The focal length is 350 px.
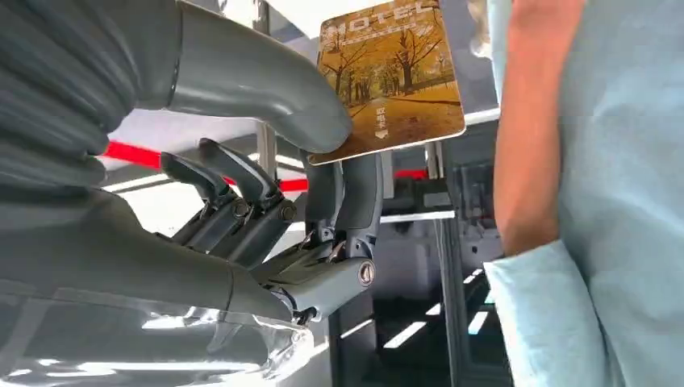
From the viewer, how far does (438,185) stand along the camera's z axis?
114.7 centimetres

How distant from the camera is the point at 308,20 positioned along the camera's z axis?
559 mm

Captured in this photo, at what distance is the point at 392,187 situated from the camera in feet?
3.42
